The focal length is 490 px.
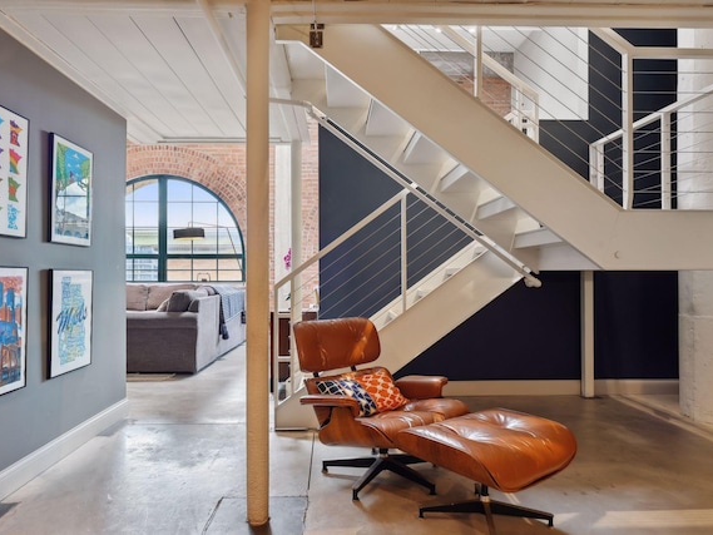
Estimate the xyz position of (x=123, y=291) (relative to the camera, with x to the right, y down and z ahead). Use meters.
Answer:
(-1.84, 0.19, 3.85)

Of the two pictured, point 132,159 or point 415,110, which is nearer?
point 415,110

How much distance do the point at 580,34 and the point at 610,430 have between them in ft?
11.5

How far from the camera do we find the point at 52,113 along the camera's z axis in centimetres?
287

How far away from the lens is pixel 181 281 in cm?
825

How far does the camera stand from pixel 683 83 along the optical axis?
12.4ft

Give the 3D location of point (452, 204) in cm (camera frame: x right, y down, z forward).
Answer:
(70, -46, 359)

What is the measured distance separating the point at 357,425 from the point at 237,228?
6.16m

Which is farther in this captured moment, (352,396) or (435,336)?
(435,336)

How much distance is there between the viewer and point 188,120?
3.96 m

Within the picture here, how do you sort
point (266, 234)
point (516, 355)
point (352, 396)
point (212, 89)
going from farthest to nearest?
1. point (516, 355)
2. point (212, 89)
3. point (352, 396)
4. point (266, 234)

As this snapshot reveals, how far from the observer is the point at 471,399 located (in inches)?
174

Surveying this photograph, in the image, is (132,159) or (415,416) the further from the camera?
(132,159)

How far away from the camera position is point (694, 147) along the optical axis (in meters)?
3.63

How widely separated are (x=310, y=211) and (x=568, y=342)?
3774mm

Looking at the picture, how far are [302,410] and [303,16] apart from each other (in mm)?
2481

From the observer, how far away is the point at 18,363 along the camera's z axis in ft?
8.34

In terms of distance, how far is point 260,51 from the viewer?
7.29 feet

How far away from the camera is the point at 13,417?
2.52 meters

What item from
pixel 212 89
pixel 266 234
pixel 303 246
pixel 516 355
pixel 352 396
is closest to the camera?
pixel 266 234

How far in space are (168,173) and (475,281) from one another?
6014mm

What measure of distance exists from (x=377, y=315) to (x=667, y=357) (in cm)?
278

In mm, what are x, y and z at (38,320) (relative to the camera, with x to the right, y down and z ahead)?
(-1799, 297, 2746)
